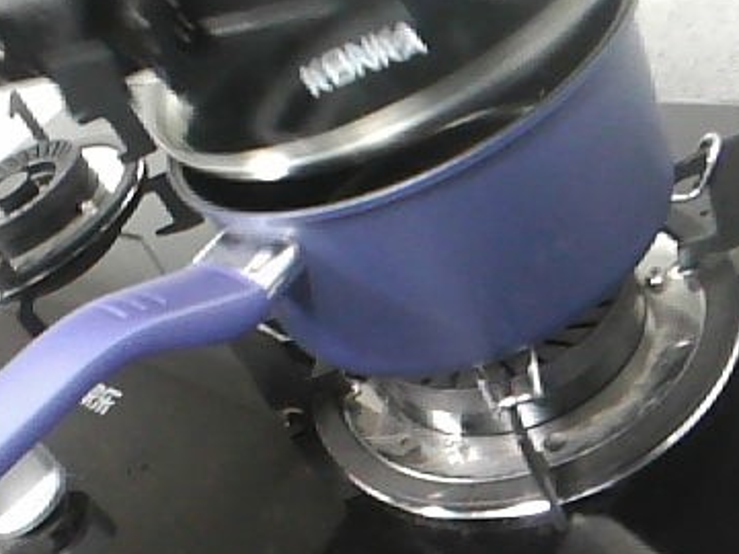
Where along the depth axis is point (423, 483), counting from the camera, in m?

0.379

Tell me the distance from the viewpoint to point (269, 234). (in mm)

310

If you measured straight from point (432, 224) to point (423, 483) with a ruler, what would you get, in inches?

5.0

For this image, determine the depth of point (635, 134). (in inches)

12.7

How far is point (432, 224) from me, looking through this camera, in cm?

29.4

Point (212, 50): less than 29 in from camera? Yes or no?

Yes.

